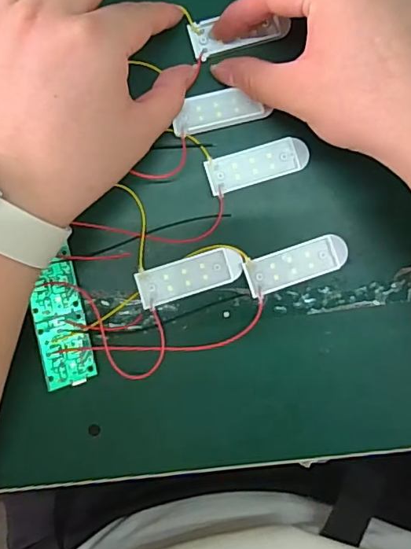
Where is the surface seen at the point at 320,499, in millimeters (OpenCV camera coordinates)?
(78, 150, 372)

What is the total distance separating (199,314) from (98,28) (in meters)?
0.157

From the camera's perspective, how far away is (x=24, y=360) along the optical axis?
271 mm

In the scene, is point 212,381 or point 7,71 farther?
point 212,381

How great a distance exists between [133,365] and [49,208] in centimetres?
10.8

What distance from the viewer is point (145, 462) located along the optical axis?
30.1cm

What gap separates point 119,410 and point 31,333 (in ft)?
0.214

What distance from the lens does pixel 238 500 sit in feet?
1.264

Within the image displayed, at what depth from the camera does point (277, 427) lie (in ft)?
0.961

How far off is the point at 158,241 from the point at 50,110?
101mm

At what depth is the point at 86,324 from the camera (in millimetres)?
284

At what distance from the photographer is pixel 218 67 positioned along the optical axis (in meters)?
0.270

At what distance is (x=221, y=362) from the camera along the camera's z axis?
0.294 metres

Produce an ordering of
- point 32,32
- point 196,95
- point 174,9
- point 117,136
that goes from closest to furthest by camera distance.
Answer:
point 32,32 → point 117,136 → point 174,9 → point 196,95

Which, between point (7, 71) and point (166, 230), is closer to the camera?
point (7, 71)

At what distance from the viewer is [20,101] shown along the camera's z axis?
0.205 metres

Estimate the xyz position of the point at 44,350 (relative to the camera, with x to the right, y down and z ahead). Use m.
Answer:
(-0.082, 0.037, 0.272)

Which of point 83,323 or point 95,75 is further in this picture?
point 83,323

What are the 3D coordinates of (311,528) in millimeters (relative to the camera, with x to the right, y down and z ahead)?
(67, 156, 345)

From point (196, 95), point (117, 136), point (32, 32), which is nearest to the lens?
point (32, 32)

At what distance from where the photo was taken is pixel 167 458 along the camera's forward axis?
0.301 meters

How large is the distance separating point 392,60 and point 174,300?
0.163 metres

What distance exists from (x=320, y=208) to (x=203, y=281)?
78 mm
